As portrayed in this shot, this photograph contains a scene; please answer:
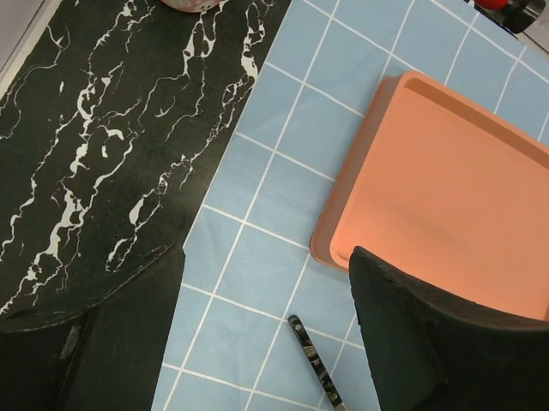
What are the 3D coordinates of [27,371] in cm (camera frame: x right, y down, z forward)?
(-4.1, 2.8, 5.7)

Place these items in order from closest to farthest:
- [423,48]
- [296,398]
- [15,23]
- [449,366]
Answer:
[449,366]
[15,23]
[296,398]
[423,48]

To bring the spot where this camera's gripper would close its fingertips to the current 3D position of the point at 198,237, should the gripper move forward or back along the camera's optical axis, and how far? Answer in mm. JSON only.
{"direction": "forward", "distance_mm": 192}

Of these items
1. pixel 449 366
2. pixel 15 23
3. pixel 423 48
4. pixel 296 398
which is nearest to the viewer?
pixel 449 366

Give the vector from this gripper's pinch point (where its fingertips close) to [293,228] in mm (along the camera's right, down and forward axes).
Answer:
(29, 3, 216)

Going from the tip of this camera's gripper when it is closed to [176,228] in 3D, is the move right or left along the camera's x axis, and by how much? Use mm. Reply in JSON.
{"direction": "left", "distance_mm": 90}

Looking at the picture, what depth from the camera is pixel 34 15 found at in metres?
0.30

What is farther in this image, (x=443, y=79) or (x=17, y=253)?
(x=443, y=79)

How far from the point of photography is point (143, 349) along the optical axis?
105 millimetres

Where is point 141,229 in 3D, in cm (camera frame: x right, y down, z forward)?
(-12.4, 2.1, 32.9)

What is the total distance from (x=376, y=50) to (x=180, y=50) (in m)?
0.22

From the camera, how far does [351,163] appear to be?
36.6 cm

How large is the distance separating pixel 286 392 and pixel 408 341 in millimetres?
332

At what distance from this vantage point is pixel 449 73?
40.7cm

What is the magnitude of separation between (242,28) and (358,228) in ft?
0.80

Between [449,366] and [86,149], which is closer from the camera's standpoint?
[449,366]

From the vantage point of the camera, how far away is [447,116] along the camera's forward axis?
39.1cm

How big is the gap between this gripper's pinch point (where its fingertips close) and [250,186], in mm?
208

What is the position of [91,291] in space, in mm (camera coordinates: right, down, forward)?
(-48, 23, 90)

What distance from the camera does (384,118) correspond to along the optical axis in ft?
1.15

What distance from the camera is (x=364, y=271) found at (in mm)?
125

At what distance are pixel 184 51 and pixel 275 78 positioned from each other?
0.10 m

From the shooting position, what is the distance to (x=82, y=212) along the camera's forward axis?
1.035 ft

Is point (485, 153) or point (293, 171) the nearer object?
point (293, 171)

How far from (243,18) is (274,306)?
305 millimetres

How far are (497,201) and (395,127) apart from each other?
0.17 m

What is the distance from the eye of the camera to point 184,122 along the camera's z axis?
0.34 meters
